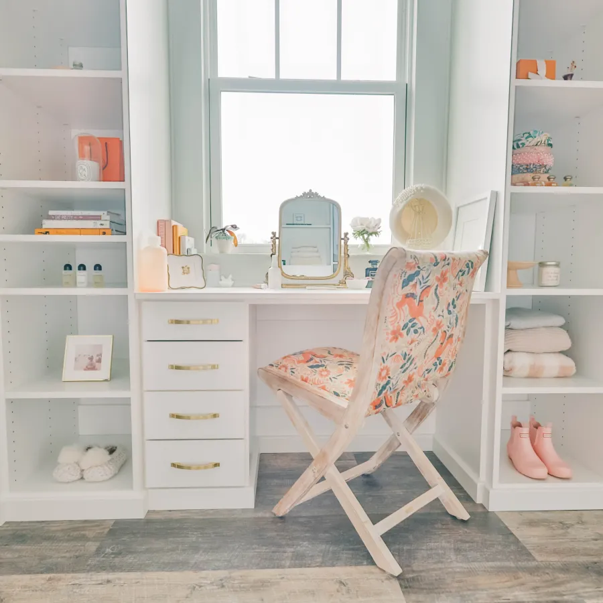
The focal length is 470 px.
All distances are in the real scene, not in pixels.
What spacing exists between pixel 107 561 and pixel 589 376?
78.9 inches

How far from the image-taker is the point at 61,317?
221 cm

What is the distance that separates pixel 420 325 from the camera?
4.66 feet

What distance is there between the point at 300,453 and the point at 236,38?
7.26 feet

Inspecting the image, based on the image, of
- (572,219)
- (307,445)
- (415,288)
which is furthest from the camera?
(572,219)

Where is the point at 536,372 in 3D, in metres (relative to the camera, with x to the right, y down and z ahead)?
(0.99, 0.30, 1.97)

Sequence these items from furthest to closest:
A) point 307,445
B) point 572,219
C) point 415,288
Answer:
point 572,219, point 307,445, point 415,288

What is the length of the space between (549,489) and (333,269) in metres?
1.32

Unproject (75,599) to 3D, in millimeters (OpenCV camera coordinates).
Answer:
(-657, 868, 1360)

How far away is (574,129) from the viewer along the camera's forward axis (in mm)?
2047

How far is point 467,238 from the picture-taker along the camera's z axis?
210 centimetres

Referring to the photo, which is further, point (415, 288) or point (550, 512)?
point (550, 512)

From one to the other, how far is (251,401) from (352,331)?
67 centimetres

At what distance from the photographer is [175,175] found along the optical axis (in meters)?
2.41

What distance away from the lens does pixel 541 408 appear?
2.38 metres

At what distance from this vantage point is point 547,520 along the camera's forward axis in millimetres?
1792

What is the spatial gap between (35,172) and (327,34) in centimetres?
164

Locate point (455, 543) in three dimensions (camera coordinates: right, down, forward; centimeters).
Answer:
(54, 85, 164)

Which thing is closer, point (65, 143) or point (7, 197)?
point (7, 197)

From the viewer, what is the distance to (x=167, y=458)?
72.3 inches

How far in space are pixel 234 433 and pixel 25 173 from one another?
1.35 metres

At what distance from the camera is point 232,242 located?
2387 mm

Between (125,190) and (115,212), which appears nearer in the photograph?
(125,190)
